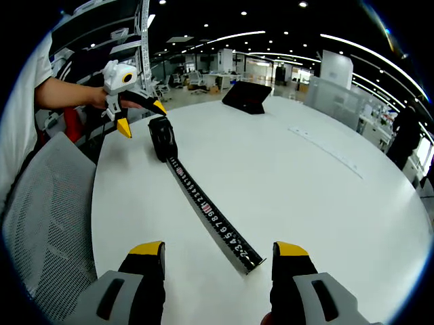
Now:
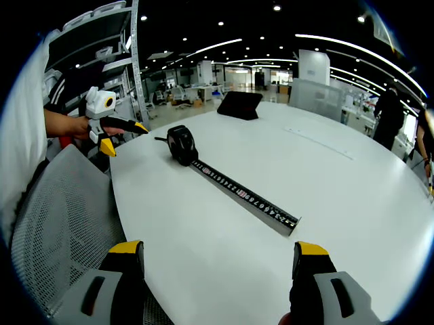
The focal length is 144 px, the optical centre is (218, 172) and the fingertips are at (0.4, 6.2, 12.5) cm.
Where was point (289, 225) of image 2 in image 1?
[249, 263]
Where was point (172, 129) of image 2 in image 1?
[154, 120]
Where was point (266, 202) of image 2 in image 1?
[229, 226]
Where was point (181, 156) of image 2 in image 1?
[159, 150]
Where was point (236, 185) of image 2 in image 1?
[203, 196]
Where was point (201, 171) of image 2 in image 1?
[174, 171]
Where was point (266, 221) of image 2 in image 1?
[224, 249]
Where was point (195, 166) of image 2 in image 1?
[171, 163]
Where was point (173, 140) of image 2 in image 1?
[152, 132]
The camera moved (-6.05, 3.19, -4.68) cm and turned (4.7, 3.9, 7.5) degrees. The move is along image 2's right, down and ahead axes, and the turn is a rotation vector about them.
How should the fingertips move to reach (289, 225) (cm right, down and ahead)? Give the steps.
In image 1: (249, 263)
Lens distortion: too large to triangulate
Depth by eye ≈ 17.1 cm
Right of the camera ≈ 9.8 cm
Down from the camera ≈ 7.4 cm
From the fingertips = (right, down, depth) - fingertips = (9.8, 7.4, 17.1) - (0.4, 6.2, 12.5) = (9.4, 1.2, 4.6) cm
Is that point where the fingertips would close? no
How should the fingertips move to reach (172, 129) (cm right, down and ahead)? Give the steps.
In image 1: (154, 120)
Lens distortion: too large to triangulate
Depth by eye ≈ 30.5 cm
Right of the camera ≈ -10.5 cm
Down from the camera ≈ -9.7 cm
From the fingertips = (right, down, depth) - fingertips = (-10.5, -9.7, 30.5) - (0.4, 6.2, 12.5) = (-10.9, -15.9, 18.0) cm
Is that point where the fingertips would close? no
